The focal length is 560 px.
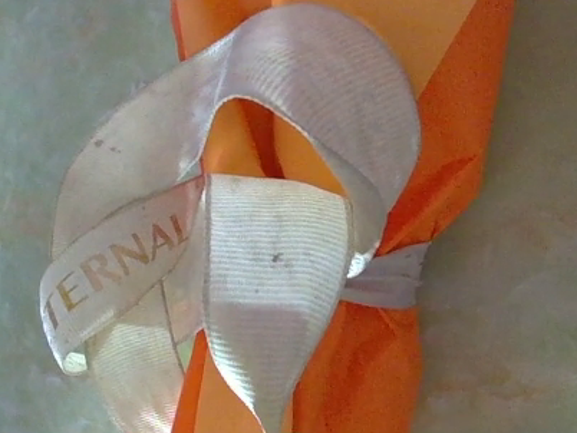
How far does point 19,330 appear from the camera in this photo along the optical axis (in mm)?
320

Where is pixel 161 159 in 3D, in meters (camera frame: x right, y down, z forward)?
(-0.026, -0.012, 0.115)

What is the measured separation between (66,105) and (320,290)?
0.788 feet

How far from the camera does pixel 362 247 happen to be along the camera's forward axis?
98 millimetres

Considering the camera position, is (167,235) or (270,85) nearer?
(270,85)

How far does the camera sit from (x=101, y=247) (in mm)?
123

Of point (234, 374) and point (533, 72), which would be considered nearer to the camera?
point (234, 374)

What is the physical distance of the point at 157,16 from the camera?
24.2 cm

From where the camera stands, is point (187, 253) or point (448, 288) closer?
point (187, 253)

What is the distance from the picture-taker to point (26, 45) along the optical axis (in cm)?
31.5

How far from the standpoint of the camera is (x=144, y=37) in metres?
0.248

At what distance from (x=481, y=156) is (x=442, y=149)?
0.036 ft

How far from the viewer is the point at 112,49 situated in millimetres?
262

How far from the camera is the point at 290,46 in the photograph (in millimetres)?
80

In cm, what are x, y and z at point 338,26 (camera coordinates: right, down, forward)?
(0.7, -2.7, 8.1)

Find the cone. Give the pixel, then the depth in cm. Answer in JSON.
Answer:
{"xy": [455, 174], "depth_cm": 12.9}

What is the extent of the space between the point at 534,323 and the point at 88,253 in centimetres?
11.3

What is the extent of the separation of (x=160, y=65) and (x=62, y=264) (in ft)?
0.441
